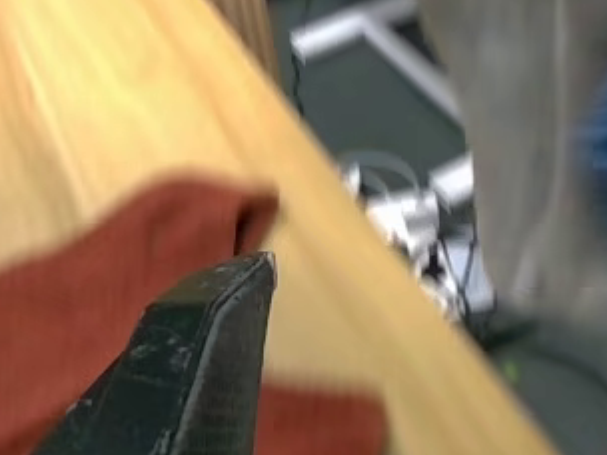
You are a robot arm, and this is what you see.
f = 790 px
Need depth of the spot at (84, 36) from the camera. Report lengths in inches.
Somewhere near 17.1 inches.
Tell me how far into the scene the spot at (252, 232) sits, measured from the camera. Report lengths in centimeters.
About 32.1 centimeters from the camera.
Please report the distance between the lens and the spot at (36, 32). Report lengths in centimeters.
About 44.3 centimeters from the camera.
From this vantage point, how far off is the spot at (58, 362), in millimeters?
That's 289 millimeters.
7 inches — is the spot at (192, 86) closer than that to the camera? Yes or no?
no
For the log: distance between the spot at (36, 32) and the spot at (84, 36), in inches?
roughly 1.2 inches
